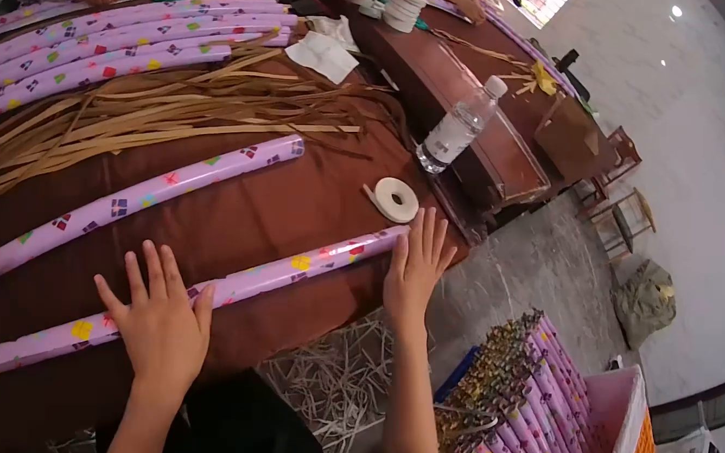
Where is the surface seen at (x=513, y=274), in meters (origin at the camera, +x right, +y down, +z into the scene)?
(0.919, 0.262, 1.850)

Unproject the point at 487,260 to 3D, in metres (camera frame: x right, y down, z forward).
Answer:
(0.717, 0.174, 1.793)

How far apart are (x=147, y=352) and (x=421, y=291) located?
0.32 metres

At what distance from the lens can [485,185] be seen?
0.65 meters

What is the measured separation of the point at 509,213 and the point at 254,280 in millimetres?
1410

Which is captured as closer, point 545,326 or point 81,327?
point 81,327

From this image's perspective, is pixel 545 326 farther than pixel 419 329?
Yes

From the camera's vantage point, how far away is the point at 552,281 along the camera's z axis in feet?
6.77

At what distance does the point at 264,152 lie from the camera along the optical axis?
436mm

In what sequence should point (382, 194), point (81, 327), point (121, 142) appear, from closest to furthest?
point (81, 327) → point (121, 142) → point (382, 194)

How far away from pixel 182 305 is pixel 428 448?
0.34 meters

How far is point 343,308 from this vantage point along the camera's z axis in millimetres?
414

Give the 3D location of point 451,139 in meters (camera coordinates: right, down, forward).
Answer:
(0.159, -0.151, 0.556)

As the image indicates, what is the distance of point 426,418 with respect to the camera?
0.37 meters

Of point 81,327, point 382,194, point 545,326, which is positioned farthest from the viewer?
point 545,326

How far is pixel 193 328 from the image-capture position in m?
0.28

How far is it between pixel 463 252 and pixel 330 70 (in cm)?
44.7

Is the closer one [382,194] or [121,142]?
[121,142]

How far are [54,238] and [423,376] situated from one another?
0.48 m

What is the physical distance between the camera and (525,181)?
0.67 m

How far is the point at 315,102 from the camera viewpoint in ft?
1.82

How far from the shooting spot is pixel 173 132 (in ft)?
1.35

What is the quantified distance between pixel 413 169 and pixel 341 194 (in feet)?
0.55
